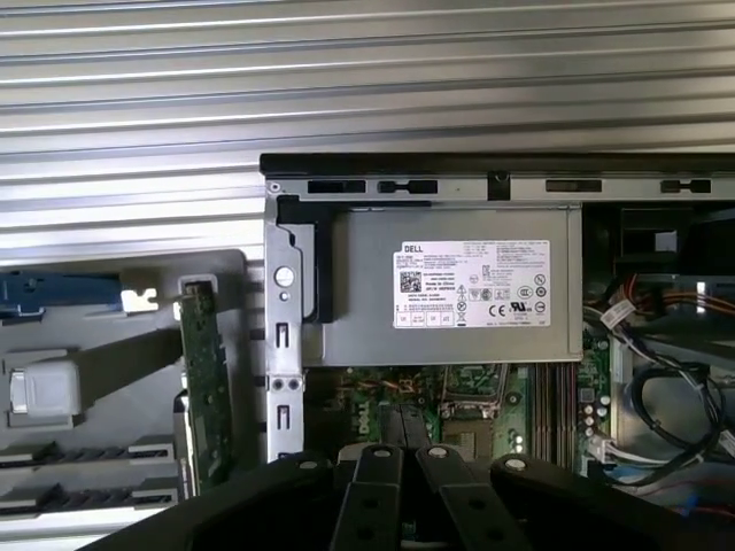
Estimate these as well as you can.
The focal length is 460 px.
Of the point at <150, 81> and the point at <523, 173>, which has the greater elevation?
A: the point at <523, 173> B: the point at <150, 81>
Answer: A
